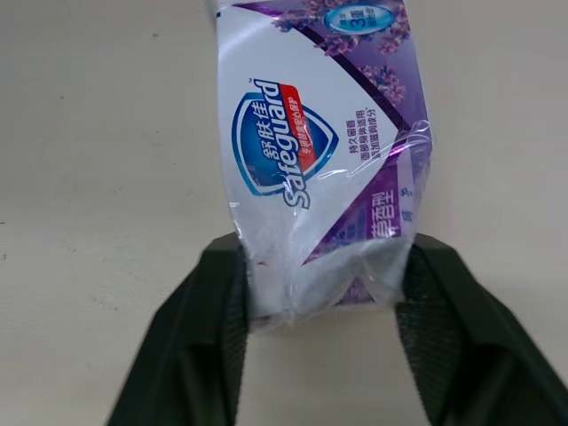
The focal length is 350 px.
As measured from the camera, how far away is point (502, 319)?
6.4cm

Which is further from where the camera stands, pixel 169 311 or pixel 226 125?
pixel 226 125

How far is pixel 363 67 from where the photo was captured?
99 millimetres

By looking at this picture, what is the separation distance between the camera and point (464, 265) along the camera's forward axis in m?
0.072

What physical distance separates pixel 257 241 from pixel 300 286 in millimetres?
15

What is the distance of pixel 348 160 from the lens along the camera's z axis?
0.295ft

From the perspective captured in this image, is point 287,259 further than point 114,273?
No

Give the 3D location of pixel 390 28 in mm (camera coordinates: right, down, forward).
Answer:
(31, -55, 104)

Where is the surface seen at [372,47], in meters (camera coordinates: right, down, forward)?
(0.025, -0.048, 0.101)

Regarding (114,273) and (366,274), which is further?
(114,273)

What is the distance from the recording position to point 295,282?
0.080 metres

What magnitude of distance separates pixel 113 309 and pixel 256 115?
83 millimetres

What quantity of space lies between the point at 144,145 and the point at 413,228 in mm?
106

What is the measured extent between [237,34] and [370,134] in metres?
0.053

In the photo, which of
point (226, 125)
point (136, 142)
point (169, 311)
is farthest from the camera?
point (136, 142)

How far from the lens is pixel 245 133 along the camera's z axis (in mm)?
95

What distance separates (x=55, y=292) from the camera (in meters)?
0.121

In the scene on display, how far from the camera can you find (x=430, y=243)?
0.082 m

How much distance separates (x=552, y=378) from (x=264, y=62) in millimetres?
99

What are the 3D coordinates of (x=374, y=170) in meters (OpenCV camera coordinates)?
(0.022, -0.011, 0.088)

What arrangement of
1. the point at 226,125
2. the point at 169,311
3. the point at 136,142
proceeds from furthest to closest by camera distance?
1. the point at 136,142
2. the point at 226,125
3. the point at 169,311

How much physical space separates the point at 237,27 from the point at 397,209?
7.5 centimetres

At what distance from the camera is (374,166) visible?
0.088 metres
